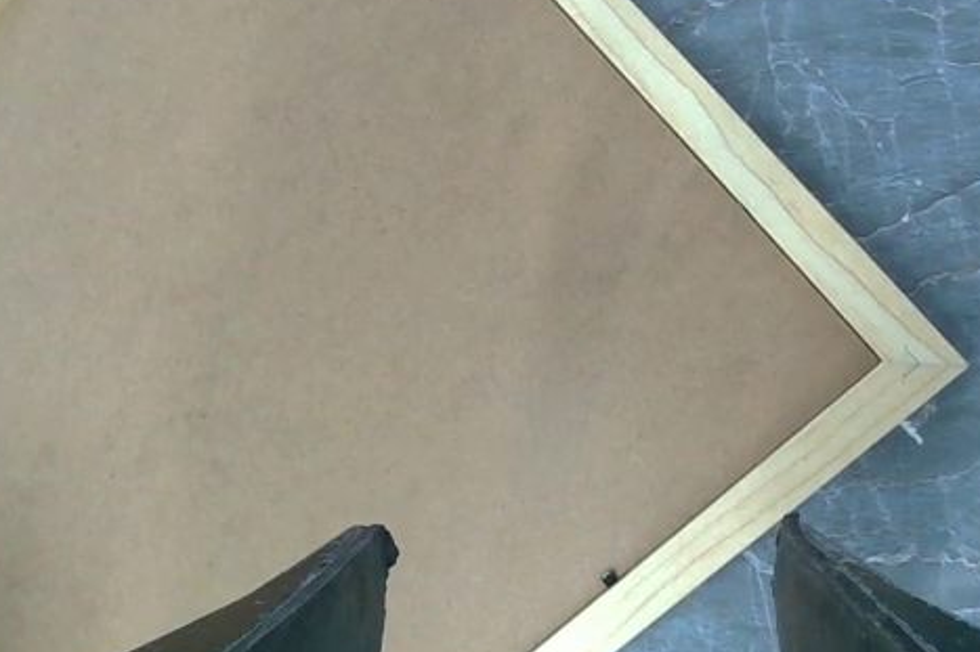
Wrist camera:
Along the gripper's forward direction, how far do the fingertips have left to the board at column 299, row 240? In centimetres, please. Round it. Tell me briefly.
Answer: Roughly 17 cm ahead of the tips.
The gripper needs to line up with the board; what side-to-side move does that take? In centimetres, please. Round it. Tell me briefly.
Answer: Roughly 10 cm left.
